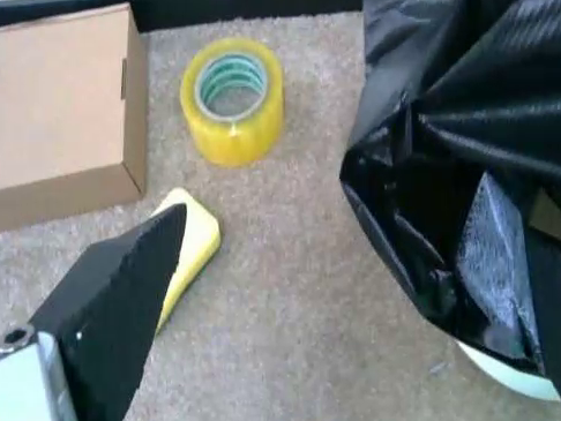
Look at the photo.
Can you tell if the spot at 326,147 is more than 200 mm away from the camera?
yes
I'd like the distance from the camera to the spot at 232,270. Report lengths in millimeters. Roughly is fine.
408 mm
Looking at this photo, what's the depth of the spot at 242,4? Report lengths in millimeters. Roughly is fine.
531 mm
Compute the norm of the vector from the spot at 326,147 to the spot at 293,27. Report lengths in millimeters. Roughly is fine.
163 mm
Estimate the camera's range to the spot at 297,98. Report lengths in millimeters. Roughly is fine.
490 mm
Looking at this photo, what's the depth of the spot at 293,27? Report lengths in millimeters. Roughly is fine.
537 mm
